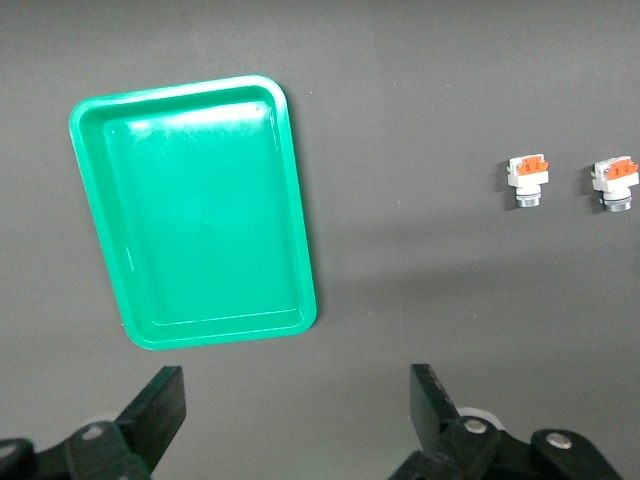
The range from the camera to the green tray at x=190, y=177 is 501 mm.
The green tray at x=190, y=177 measures 262 mm across.
